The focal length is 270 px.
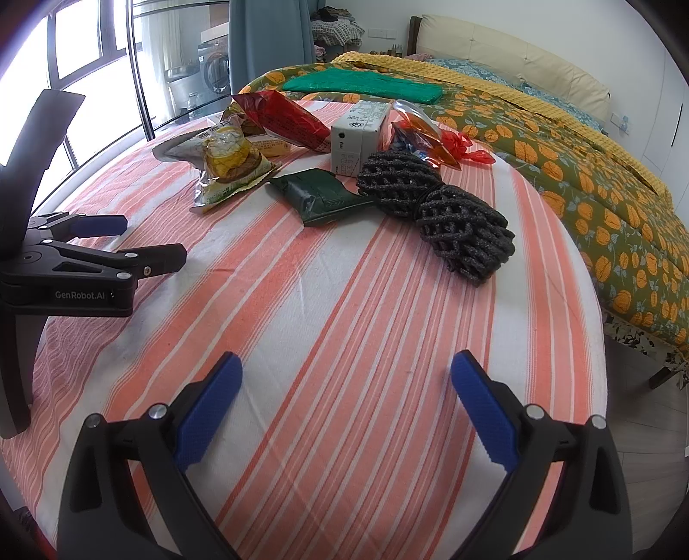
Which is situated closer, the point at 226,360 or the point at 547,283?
the point at 226,360

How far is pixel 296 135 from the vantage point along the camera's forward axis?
0.22 meters

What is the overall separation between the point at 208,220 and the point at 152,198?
0.339 ft

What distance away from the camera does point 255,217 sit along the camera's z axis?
0.602 ft

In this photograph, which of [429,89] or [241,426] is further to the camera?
[429,89]

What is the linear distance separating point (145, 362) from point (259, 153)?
0.607 feet

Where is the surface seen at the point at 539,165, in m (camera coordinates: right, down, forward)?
(0.338, -0.206, 0.333)

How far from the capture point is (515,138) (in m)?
0.35

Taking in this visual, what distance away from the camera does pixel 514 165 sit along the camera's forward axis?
0.34 m

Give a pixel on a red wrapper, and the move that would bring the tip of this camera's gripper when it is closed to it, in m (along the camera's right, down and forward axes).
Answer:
[289, 119], offset (-0.052, -0.188, 0.075)

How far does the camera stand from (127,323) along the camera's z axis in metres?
0.12

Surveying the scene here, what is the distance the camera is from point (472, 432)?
3.77 inches

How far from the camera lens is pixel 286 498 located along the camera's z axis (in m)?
0.08

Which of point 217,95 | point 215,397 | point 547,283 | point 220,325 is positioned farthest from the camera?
point 217,95

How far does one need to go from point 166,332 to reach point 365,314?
0.11 m

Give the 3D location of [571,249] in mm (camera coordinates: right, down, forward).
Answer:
(216, -33, 181)

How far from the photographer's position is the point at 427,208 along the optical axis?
150mm

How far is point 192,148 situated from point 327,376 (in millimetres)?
199
